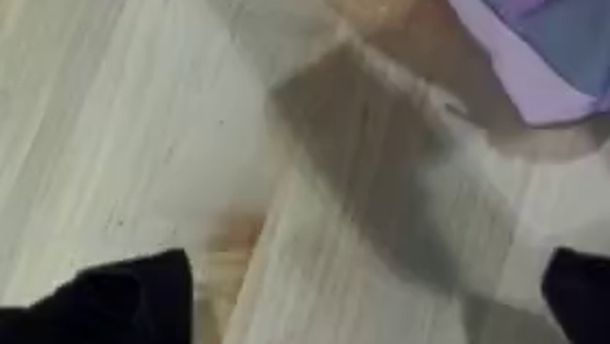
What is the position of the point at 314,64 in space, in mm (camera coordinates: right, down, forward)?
(3, -45, 342)

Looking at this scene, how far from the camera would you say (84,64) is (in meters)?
0.342

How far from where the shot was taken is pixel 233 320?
12.14 inches

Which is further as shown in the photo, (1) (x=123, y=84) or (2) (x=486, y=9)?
(1) (x=123, y=84)

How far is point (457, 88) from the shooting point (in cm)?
33.9

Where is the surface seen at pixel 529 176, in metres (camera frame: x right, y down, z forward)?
(0.086, 0.002, 0.328)

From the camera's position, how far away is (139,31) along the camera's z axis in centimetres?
34.7

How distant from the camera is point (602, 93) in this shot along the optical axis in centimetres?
30.2

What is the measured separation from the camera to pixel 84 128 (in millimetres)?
333

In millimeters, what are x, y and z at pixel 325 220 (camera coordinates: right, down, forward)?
(8, 19, 321)

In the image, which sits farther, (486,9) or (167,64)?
(167,64)

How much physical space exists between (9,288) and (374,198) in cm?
15.2

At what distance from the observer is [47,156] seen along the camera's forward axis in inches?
12.94

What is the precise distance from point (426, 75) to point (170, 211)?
11.9 centimetres

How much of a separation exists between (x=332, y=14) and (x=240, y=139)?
6.7 centimetres

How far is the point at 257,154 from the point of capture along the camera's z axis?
330mm

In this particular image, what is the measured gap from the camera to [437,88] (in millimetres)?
339

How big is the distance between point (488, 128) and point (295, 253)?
0.092 metres

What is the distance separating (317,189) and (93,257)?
9.5cm

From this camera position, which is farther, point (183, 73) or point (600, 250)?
point (183, 73)

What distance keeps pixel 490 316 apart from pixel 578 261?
4.69 inches
